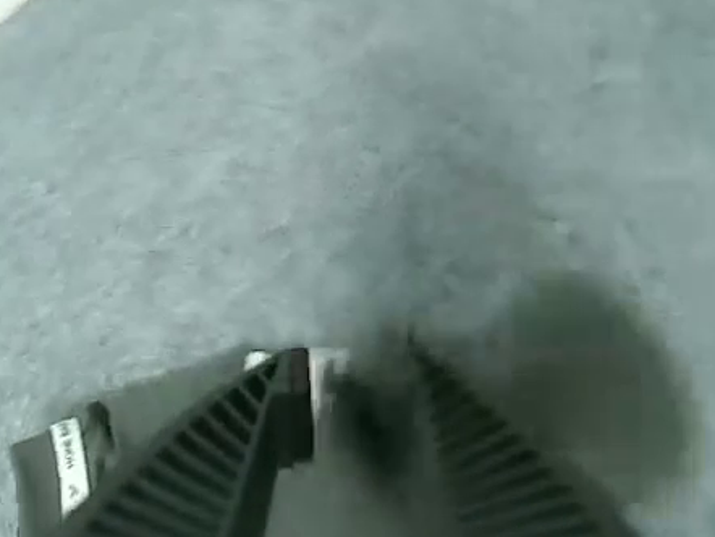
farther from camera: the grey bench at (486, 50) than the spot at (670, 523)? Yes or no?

yes

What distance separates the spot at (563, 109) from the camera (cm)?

31.4

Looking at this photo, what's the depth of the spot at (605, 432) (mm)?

277

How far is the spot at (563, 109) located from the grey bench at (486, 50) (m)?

0.045

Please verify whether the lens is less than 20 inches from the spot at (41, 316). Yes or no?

yes

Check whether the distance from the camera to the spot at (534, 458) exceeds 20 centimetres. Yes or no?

no

